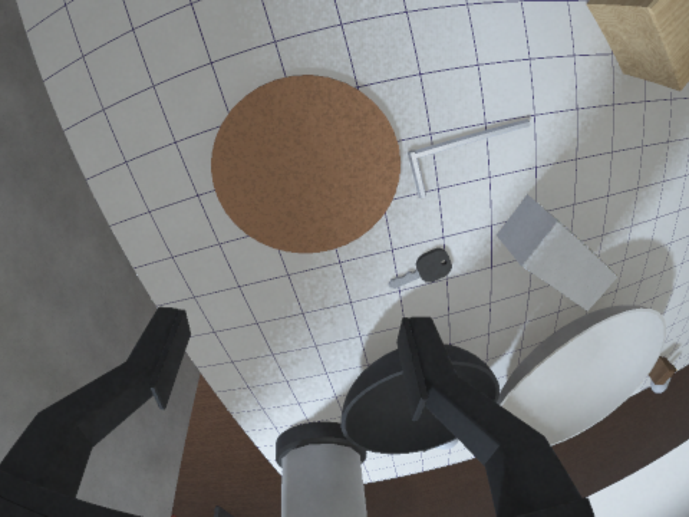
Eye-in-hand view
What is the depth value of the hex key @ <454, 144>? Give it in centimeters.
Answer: 19.0 cm.
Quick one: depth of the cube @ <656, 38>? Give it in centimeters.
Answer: 11.9 cm.
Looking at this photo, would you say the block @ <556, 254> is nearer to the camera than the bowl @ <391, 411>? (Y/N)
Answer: Y.
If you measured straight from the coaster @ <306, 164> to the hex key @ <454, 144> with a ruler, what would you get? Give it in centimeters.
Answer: 8.0 cm.
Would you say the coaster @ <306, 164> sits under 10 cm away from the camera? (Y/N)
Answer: N.
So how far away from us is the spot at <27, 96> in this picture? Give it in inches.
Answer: 12.3 in.
